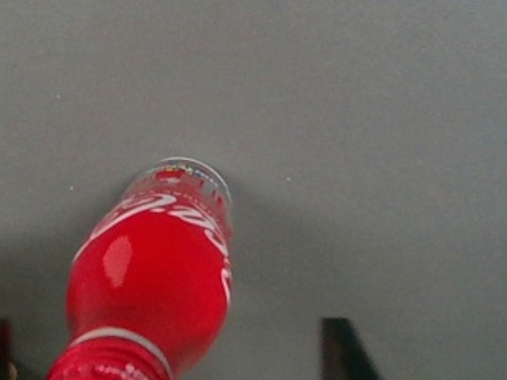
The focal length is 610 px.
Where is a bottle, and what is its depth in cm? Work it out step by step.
Pixel: (148, 300)
Endpoints: (66, 309), (207, 348)
Size in pixels = sqrt((207 - 66)**2 + (348 - 309)**2) = 146 px
Actual size ~ 4.2 cm
Depth = focal length * actual size / size in pixels = 610 * 4.2 / 146 = 17.5 cm
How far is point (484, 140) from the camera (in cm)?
29.3
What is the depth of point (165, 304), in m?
0.17
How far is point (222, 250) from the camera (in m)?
0.21
